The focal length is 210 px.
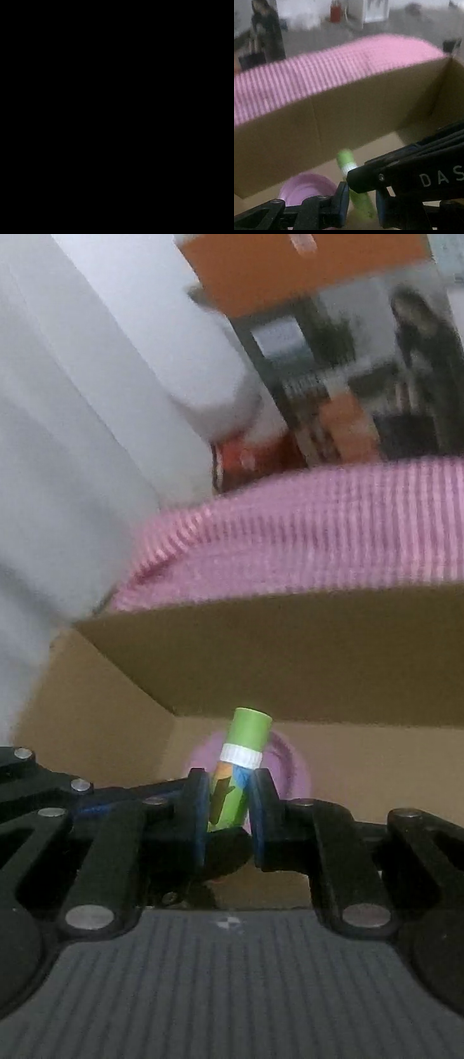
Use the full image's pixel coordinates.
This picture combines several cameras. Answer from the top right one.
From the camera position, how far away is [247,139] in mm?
171

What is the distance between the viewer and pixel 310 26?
4.783 ft

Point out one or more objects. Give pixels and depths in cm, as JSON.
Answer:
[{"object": "pink checked cloth", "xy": [305, 78], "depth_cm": 33.9}, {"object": "pink round lid", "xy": [305, 187], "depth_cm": 22.2}]

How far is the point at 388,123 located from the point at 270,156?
0.146 metres

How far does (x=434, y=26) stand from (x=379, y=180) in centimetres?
183.3

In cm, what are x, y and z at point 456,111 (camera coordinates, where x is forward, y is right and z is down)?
(25.3, 14.1, -0.7)

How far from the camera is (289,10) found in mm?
1419

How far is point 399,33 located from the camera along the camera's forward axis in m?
1.434

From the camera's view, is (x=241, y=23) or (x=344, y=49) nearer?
(x=344, y=49)

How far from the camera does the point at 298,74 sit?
0.337m

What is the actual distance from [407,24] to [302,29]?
814 millimetres

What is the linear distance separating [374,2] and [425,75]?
1448 millimetres

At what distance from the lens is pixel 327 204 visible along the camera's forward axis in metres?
0.101

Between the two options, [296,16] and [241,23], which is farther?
[296,16]

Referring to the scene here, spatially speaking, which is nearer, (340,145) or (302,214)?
(302,214)

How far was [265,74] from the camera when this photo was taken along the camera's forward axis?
332 millimetres

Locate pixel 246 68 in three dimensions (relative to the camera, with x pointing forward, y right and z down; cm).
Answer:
(95.1, -50.5, -23.9)

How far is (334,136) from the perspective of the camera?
23.1 centimetres
